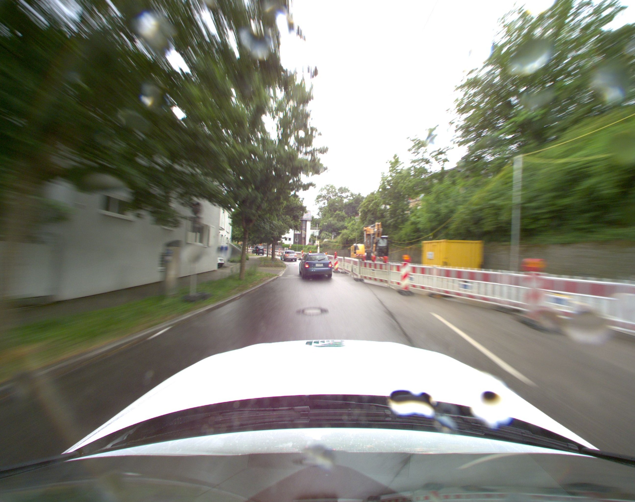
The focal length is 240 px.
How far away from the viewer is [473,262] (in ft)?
42.9

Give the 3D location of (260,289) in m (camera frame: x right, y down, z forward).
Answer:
(-2.51, 1.60, 9.64)

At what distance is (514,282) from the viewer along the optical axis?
6337mm

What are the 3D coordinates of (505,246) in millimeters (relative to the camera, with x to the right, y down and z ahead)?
(9488, -163, 12273)

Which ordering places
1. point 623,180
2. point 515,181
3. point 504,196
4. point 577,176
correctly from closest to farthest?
point 623,180 → point 577,176 → point 504,196 → point 515,181

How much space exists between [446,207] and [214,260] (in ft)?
52.8

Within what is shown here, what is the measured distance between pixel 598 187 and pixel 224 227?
3223 cm

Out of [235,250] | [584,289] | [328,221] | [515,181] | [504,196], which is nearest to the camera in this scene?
[584,289]

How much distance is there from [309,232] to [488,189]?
2473 inches

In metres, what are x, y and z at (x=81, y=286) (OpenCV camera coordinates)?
(-6.98, 1.07, 6.90)

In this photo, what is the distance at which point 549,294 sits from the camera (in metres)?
7.17

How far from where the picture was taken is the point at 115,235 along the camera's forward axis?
26.2 ft

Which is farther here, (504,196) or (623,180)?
(504,196)

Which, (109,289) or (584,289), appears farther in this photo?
(109,289)

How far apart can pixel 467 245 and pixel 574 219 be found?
14.6ft

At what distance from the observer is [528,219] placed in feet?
34.7

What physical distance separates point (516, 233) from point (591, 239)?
2.58m

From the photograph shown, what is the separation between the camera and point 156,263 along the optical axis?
32.7 ft

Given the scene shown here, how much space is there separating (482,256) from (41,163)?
53.2 ft

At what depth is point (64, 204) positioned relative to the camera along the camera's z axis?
654 centimetres

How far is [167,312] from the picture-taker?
5.63 m

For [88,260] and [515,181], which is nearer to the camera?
[88,260]

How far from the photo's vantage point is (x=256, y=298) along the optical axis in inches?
310
